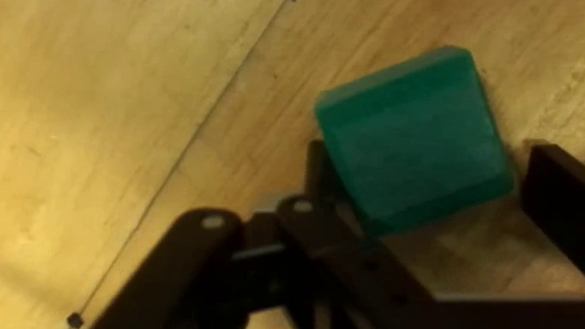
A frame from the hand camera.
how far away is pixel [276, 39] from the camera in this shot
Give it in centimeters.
17.2 centimeters
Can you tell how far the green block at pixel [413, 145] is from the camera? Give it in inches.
5.7 inches
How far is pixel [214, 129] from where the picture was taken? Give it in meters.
0.183 meters
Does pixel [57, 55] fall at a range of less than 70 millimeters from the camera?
no
